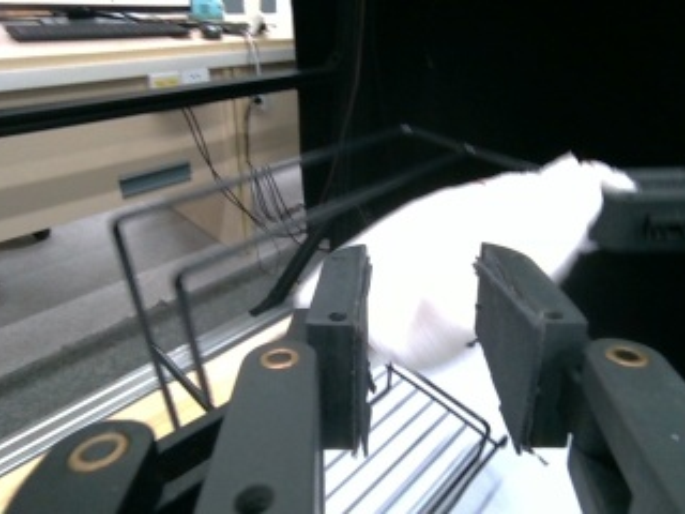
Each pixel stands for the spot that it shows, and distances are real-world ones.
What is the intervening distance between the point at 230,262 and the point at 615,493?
1748mm

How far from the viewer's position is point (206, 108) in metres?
1.403

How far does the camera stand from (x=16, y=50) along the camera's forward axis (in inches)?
43.61

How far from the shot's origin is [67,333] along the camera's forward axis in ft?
4.577

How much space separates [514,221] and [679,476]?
141 millimetres

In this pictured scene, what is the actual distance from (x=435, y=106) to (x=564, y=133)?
1.288 ft

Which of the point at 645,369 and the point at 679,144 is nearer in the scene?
the point at 645,369

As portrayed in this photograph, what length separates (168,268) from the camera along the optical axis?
1678mm

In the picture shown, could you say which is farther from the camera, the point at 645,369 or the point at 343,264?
the point at 343,264

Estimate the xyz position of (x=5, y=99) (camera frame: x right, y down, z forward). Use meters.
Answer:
(-0.724, -0.339, 1.048)

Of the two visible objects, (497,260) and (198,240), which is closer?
(497,260)

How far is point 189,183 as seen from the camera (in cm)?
148.3

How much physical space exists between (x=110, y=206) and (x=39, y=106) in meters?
0.534

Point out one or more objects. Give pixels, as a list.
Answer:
- cloth [457,262]

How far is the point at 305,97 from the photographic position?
1.286 meters

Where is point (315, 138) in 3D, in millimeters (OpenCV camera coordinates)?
(-75, -347, 1366)

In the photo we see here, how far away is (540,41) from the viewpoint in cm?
104.9

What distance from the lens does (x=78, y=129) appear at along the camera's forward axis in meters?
1.208
